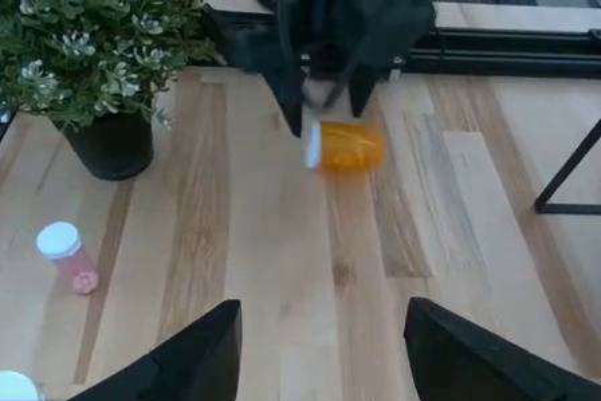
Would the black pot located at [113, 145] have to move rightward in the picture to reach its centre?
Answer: yes
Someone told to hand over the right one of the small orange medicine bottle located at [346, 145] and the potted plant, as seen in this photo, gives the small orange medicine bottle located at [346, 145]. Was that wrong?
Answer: no
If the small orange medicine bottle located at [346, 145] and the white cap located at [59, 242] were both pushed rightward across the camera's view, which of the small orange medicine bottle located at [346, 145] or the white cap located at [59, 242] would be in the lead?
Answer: the small orange medicine bottle
